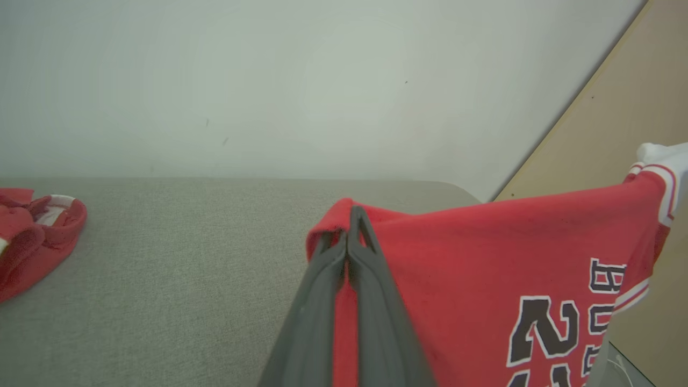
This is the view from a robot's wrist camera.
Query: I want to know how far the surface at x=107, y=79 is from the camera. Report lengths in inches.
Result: The surface at x=107, y=79 sits about 14.0 in away.
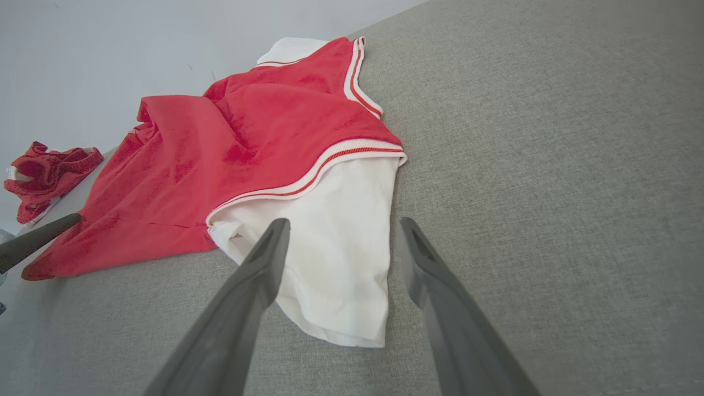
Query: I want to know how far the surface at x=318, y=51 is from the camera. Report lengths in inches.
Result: The surface at x=318, y=51 sits about 13.2 in away.
